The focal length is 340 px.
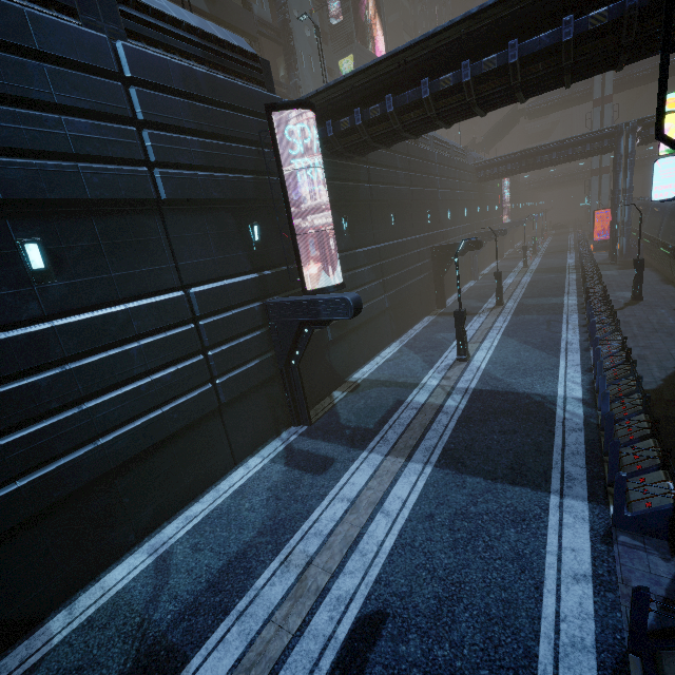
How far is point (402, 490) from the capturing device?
29.0 ft

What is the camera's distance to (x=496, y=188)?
158 ft

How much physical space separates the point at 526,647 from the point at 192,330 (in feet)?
31.8

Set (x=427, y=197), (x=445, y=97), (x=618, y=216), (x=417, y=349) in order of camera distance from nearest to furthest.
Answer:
(x=445, y=97), (x=417, y=349), (x=427, y=197), (x=618, y=216)

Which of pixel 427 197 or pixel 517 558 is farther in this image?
pixel 427 197

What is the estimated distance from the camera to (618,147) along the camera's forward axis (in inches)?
1210

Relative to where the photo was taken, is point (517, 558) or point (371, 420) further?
point (371, 420)

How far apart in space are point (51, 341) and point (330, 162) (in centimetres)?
1255

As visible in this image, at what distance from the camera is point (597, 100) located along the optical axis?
4691 centimetres

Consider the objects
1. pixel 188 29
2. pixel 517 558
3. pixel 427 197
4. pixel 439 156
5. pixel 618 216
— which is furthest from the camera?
pixel 618 216

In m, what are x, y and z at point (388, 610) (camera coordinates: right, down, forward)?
(0.93, 4.94, 6.12)

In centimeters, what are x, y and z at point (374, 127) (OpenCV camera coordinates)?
(145, -816, 1309)

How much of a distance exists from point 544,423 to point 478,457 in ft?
8.98

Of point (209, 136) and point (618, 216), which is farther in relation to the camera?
point (618, 216)

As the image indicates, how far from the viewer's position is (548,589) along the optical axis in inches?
236

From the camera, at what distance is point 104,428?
7.81m

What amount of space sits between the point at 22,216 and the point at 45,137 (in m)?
1.70

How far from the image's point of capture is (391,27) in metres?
62.0

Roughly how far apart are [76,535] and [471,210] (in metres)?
40.7

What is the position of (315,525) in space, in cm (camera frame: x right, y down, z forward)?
(-53, 460, 825)

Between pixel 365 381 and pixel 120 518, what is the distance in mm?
10450

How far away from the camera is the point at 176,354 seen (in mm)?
9219

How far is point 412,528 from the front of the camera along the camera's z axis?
768cm
